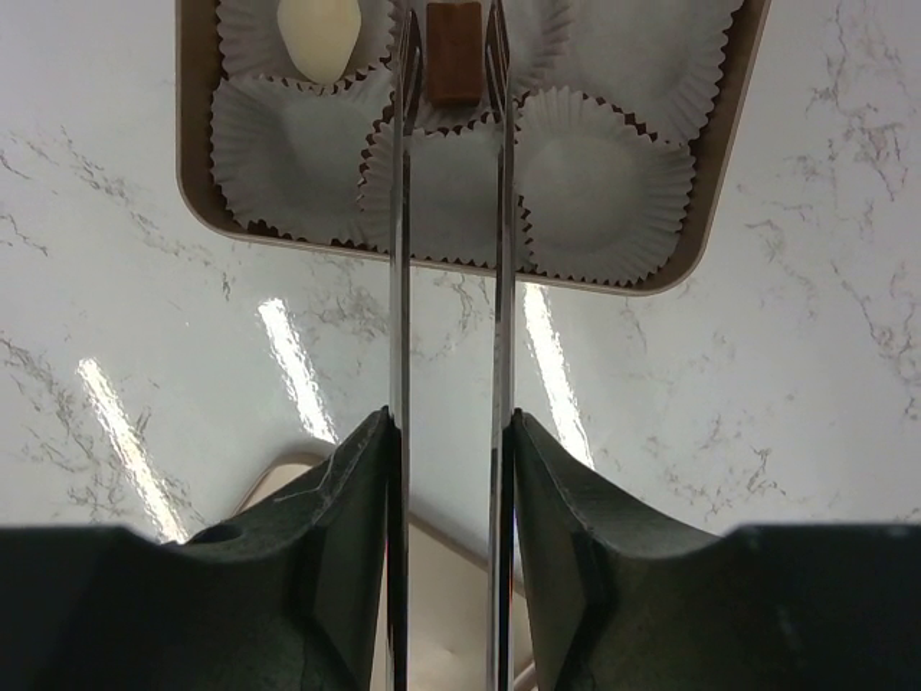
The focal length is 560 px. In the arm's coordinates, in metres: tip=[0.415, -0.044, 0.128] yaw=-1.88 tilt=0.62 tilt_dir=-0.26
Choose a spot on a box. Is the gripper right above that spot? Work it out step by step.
Box: pixel (199, 72)
Going straight down, the gripper lands at: (461, 331)
Gap right in the image ≈ -0.091 m
Gap up in the image ≈ 0.102 m
Image right, in the arm's axes = (cos(yaw), sin(yaw)) = (cos(-1.88), sin(-1.88)) = (-0.304, -0.953)
Image up, in the arm's axes = (-sin(yaw), cos(yaw)) = (0.953, -0.304)
Move = gap right * image right + gap up * image up = -0.091 * (-0.304, -0.953) + 0.102 * (0.953, -0.304) = (0.125, 0.056) m
New position = tip + move = (0.415, -0.044) + (0.125, 0.056) = (0.540, 0.012) m
Length of the move = sqrt(0.125^2 + 0.056^2) = 0.137 m
Lined up (within 0.02 m)? 0.137 >= 0.02, so no
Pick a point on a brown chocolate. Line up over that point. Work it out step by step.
Brown chocolate: pixel (452, 22)
Going straight down, the gripper lands at: (461, 331)
Gap right in the image ≈ -0.004 m
Gap up in the image ≈ 0.123 m
Image right, in the arm's axes = (cos(yaw), sin(yaw)) = (cos(-1.88), sin(-1.88)) = (-0.304, -0.953)
Image up, in the arm's axes = (-sin(yaw), cos(yaw)) = (0.953, -0.304)
Move = gap right * image right + gap up * image up = -0.004 * (-0.304, -0.953) + 0.123 * (0.953, -0.304) = (0.118, -0.034) m
New position = tip + move = (0.415, -0.044) + (0.118, -0.034) = (0.533, -0.078) m
Length of the move = sqrt(0.118^2 + (-0.034)^2) = 0.123 m
Lined up already (within 0.02 m)? 0.123 >= 0.02, so no
